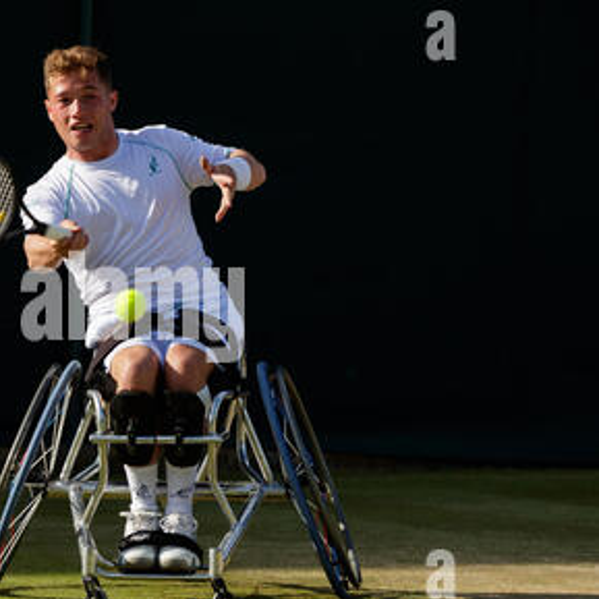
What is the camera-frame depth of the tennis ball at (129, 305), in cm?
702.3
